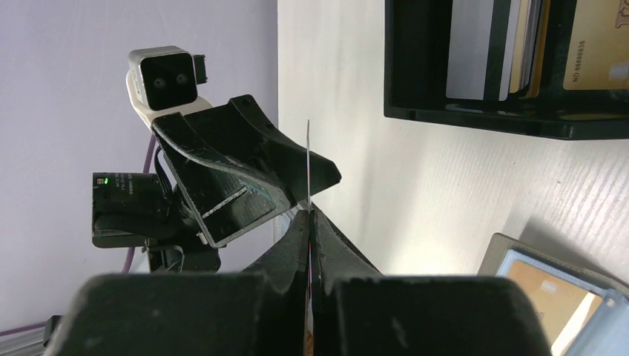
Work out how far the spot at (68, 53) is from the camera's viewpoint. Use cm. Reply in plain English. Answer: Depth: 51.9 cm.
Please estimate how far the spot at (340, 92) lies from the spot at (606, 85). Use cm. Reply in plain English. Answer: approx 31.9 cm
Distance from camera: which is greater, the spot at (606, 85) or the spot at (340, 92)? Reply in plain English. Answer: It's the spot at (340, 92).
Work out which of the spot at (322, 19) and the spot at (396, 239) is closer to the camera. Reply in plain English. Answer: The spot at (396, 239) is nearer.
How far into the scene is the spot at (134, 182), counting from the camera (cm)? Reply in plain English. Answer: The camera is 28.1 cm from the spot at (134, 182).
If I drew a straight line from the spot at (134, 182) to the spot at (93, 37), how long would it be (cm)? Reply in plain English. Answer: Close to 39.9 cm.
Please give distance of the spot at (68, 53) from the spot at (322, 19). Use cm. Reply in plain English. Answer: I'd say 41.7 cm.
